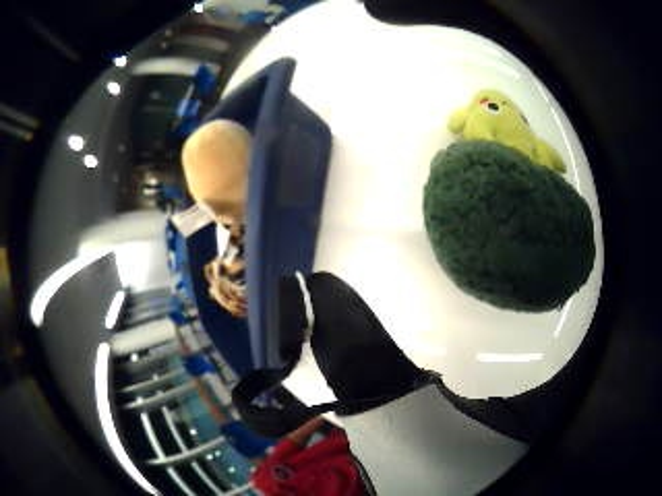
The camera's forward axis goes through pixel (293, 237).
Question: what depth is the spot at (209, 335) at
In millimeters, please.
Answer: 279 mm.

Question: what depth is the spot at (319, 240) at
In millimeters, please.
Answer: 203 mm.

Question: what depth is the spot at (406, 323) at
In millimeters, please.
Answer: 135 mm.

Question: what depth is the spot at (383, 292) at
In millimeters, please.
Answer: 153 mm.

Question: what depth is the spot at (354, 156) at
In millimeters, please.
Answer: 162 mm.

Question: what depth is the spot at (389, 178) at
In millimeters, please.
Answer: 141 mm.

